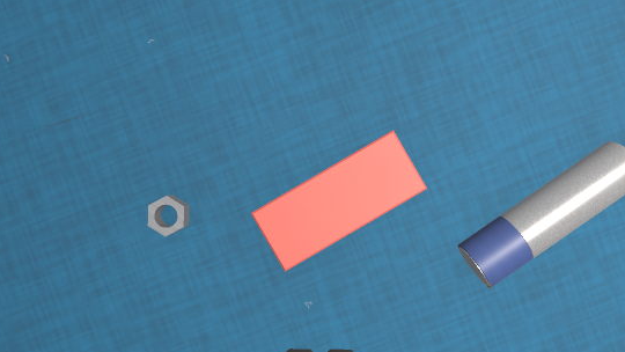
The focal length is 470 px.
<question>What's the depth of the nut at x=157, y=220 in this frame? Roughly is fine. Reply in plain English.</question>
<answer>It's roughly 0.17 m from the lens.</answer>
<question>Could you work out the distance between the nut at x=157, y=220 and the battery at x=552, y=212? Roughly is fine. Reply in plain English.</question>
<answer>Approximately 0.14 m.</answer>
<question>How far is the battery at x=552, y=212 from me, looking through this camera? Roughly is fine. Reply in plain English.</question>
<answer>I'd estimate 0.16 m.</answer>
<question>Tell me the distance between the camera and the block at x=338, y=200. Roughly is fine. Reply in plain English.</question>
<answer>About 0.16 m.</answer>
